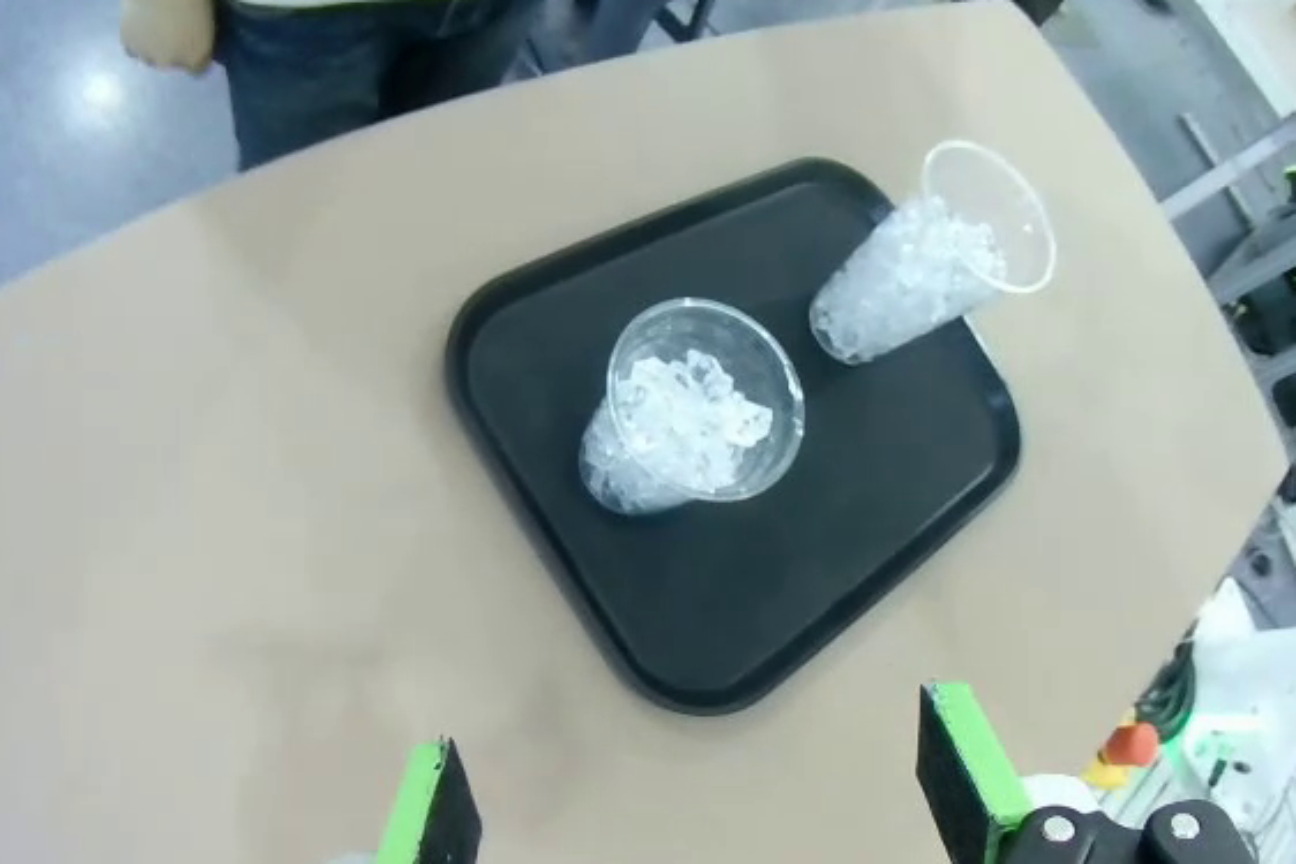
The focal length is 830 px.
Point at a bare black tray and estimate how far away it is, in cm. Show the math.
Position in the image: (711, 600)
Edges: (625, 227), (861, 609)
Size in pixels = √((861 − 625)² + (609 − 227)²) = 449 px
Physical size ≈ 26.8 cm
Distance from the camera = focal length × physical size / size in pixels = 830 × 26.8 / 449 = 49.5 cm
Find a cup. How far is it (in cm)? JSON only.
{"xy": [967, 243], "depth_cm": 40.5}
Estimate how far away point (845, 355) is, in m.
0.516
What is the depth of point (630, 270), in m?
0.483
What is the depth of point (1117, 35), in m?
2.542
